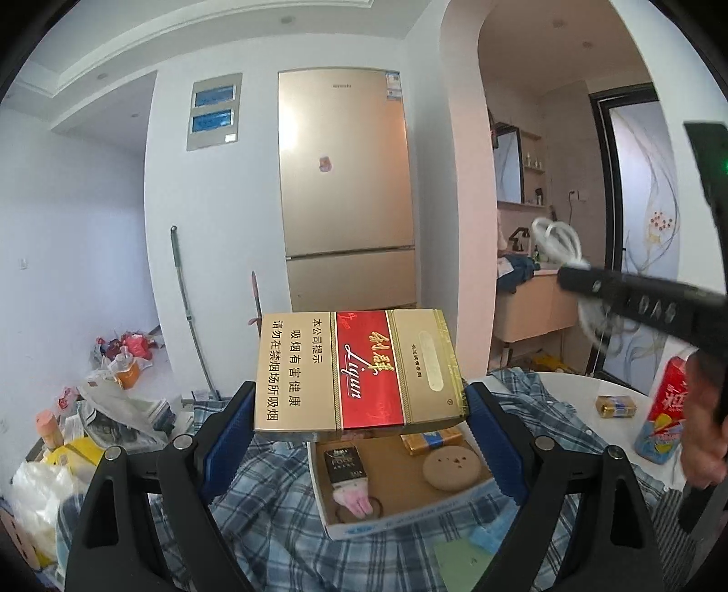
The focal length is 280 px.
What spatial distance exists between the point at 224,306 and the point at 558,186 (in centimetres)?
258.1

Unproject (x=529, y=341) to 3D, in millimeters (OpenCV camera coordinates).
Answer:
(1419, 294, 2079)

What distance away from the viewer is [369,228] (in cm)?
108.4

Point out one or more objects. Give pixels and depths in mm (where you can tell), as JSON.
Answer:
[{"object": "gold-blue packet", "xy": [432, 441], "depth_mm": 382}, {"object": "hair tie", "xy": [360, 510]}, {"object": "gold-and-red liqun cigarette carton", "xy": [357, 371], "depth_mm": 112}, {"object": "red drink bottle", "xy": [665, 410]}, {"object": "round beige puff", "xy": [451, 468], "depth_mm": 326}, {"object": "dark tissue pack", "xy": [345, 460], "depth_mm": 347}]

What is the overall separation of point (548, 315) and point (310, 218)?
151.7cm

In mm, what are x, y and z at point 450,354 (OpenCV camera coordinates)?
(39, 22, 121)

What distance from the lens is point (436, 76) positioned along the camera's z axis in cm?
108.4

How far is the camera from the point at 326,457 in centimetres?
35.6

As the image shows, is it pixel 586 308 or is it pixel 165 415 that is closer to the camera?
pixel 586 308

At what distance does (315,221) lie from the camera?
103.3cm

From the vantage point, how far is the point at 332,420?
9.8 centimetres

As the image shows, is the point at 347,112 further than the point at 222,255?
No

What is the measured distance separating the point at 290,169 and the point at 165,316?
124.8cm

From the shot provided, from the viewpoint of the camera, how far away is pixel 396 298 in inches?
46.50

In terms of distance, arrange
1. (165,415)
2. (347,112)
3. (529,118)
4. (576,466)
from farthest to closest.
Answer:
(529,118)
(347,112)
(165,415)
(576,466)

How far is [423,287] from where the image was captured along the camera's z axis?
172.0 centimetres

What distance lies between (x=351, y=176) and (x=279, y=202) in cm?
61.8

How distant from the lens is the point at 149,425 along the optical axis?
1.057 feet
